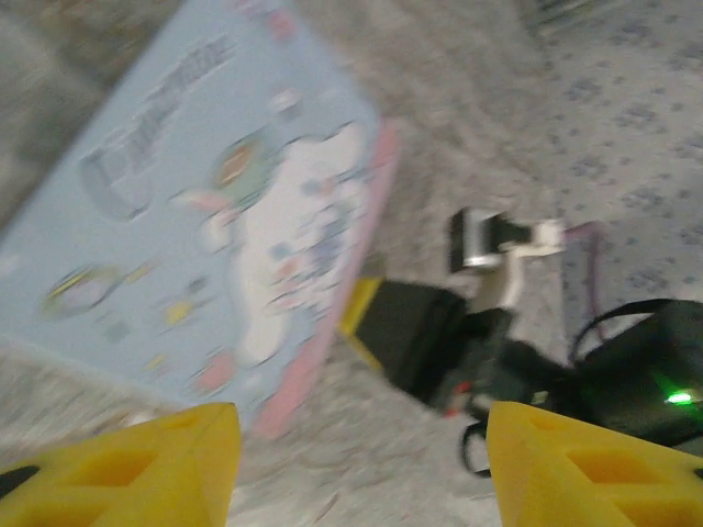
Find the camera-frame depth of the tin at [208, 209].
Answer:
Approx. 16.5cm
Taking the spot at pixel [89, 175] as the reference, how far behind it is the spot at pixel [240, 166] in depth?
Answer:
Approx. 3.8cm
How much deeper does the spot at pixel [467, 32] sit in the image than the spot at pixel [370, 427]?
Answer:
Approx. 11.8cm
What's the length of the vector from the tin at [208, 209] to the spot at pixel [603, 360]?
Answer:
Approx. 19.0cm
